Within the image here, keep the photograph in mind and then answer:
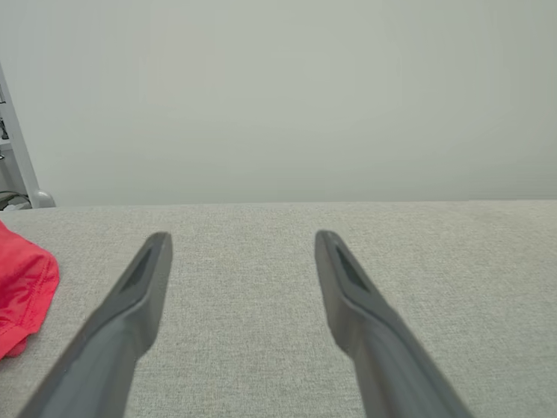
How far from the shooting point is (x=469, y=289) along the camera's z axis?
1.125 feet

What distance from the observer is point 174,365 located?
248 mm

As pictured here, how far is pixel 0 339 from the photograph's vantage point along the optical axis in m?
0.226

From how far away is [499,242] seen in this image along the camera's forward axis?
1.378ft

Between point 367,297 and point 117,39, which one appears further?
point 117,39

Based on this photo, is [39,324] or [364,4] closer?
[39,324]

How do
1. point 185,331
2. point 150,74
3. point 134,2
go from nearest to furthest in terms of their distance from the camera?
point 185,331, point 134,2, point 150,74

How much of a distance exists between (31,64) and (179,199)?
341 mm

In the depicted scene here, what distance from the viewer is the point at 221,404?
22.8 cm

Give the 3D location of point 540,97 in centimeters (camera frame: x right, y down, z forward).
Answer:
(42.9, -18.4, 65.4)

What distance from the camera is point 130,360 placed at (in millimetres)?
70

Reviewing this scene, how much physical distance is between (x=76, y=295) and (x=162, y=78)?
0.411 m

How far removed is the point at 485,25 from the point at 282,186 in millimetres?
398

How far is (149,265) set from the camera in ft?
0.280

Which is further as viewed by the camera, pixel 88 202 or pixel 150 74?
pixel 88 202

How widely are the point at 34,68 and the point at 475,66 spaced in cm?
71.5

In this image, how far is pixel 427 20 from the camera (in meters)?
0.577

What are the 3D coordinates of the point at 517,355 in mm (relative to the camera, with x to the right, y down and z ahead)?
(174, 108, 284)

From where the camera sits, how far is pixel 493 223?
462 millimetres

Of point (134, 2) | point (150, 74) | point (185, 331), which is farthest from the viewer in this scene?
point (150, 74)

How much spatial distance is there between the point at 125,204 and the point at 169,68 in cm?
28.5

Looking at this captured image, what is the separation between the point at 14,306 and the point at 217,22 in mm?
476

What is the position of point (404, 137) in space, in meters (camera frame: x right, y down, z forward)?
(0.217, -0.124, 0.674)
